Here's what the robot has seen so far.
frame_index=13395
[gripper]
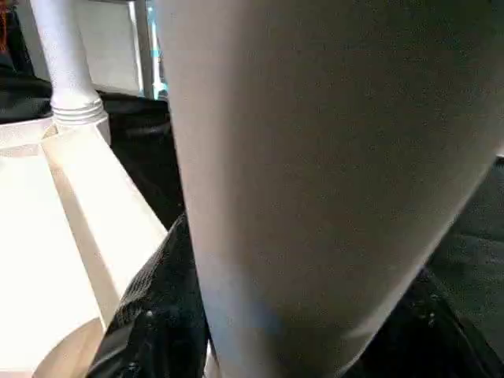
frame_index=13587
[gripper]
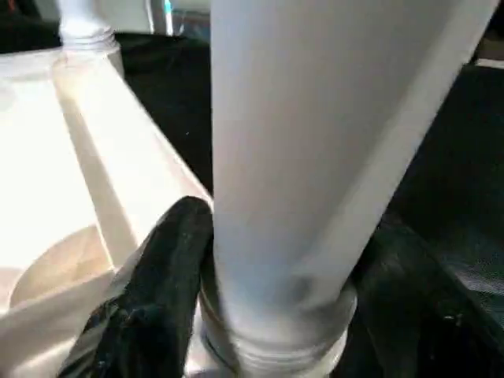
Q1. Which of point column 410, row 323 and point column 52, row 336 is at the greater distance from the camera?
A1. Point column 52, row 336.

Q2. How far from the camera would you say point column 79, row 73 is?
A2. About 30.8 cm.

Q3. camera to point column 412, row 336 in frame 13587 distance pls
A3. About 6.9 cm.

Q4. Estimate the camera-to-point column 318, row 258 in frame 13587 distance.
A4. About 6.8 cm.

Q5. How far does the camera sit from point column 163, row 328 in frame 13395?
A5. About 6.5 cm.

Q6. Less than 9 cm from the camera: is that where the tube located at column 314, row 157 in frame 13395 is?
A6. Yes.

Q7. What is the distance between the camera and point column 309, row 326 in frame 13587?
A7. About 8.7 cm.

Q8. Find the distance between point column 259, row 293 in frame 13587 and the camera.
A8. About 7.7 cm.

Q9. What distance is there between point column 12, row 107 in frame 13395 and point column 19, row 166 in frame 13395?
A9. About 19.1 cm.

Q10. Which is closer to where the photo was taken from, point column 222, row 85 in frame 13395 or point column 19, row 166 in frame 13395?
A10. Point column 222, row 85 in frame 13395.

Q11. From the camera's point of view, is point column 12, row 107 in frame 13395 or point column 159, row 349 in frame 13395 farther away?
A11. Point column 12, row 107 in frame 13395.

